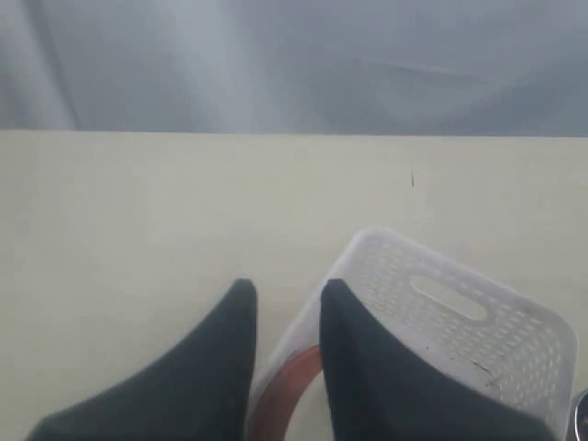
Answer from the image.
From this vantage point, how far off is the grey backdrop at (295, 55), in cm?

Approx. 74.2 centimetres

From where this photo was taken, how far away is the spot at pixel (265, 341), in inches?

Approx. 14.1 inches

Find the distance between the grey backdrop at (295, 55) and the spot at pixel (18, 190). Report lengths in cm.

Approx. 46.3 centimetres

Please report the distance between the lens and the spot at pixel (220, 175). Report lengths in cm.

Approx. 47.2 centimetres

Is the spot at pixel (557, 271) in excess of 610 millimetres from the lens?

Nope

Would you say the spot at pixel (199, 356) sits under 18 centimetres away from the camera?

Yep

